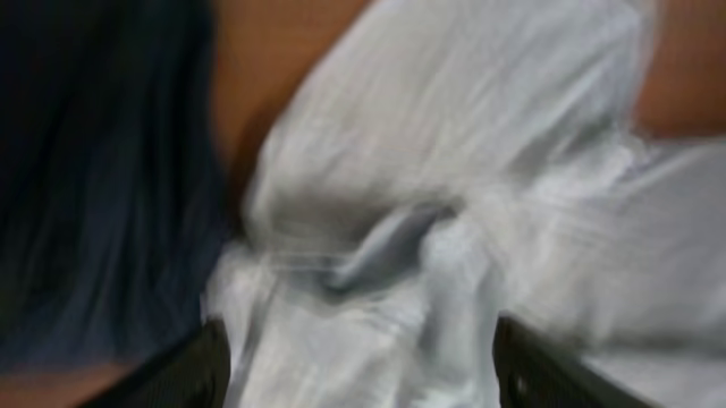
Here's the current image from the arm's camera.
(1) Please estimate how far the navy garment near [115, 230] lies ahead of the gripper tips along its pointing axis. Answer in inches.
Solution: 3.1 in.
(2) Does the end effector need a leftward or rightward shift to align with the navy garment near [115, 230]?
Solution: Left.
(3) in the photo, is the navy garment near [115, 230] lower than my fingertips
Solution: No.
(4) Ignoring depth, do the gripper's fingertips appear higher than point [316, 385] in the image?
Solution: Yes.
